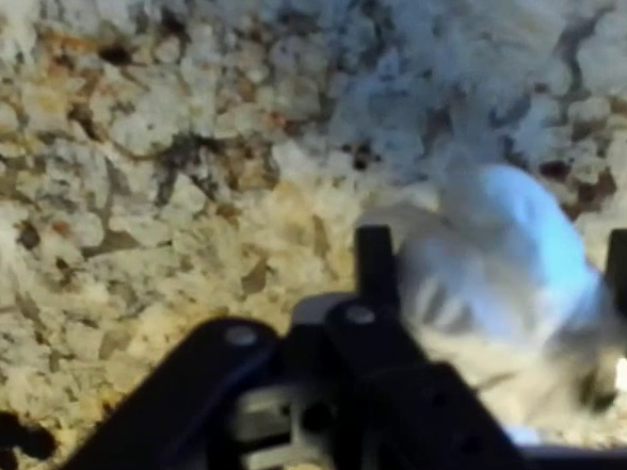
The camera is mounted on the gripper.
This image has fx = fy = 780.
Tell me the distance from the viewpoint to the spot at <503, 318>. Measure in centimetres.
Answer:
about 14.7 centimetres
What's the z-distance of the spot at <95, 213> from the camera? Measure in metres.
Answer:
about 0.217 metres
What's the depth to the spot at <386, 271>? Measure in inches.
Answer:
about 5.6 inches
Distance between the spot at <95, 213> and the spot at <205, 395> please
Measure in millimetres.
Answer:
about 124 millimetres
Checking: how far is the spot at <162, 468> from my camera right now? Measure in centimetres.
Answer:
about 9.2 centimetres
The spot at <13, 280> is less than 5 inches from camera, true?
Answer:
no
